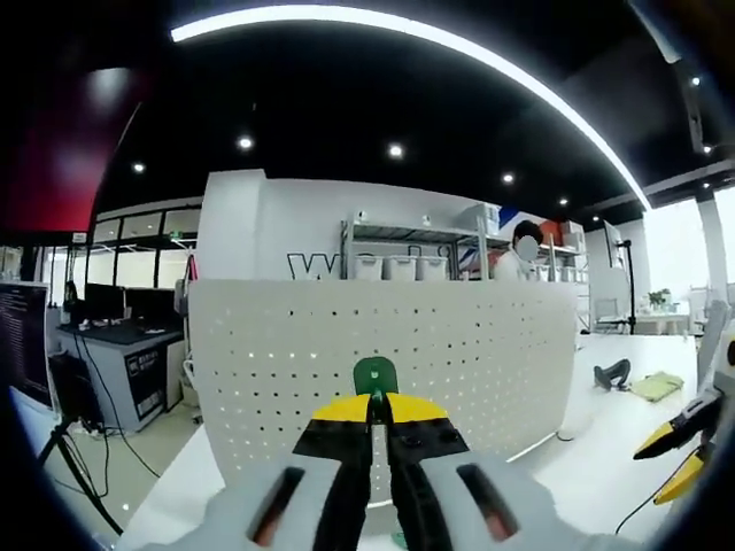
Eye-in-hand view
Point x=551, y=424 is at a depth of 376 millimeters.
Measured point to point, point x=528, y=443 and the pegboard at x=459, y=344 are 339 millimeters apart.
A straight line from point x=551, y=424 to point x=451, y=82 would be 2610 millimeters long.
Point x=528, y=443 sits 355 millimeters from the camera.
